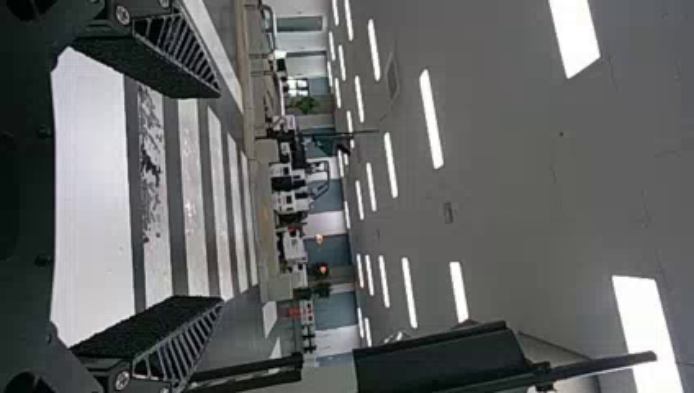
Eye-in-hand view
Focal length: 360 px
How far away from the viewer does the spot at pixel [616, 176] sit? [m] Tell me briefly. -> About 1.90 m from the camera.
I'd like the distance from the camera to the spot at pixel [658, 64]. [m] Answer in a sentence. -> Its depth is about 1.61 m.
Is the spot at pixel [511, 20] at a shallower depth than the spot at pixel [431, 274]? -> yes
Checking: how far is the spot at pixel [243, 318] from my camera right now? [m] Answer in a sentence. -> That's 4.72 m.
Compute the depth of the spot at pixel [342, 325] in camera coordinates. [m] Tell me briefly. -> Close to 12.04 m.
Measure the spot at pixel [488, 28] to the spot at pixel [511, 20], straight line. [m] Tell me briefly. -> roughly 0.34 m
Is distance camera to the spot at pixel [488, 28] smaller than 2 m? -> no
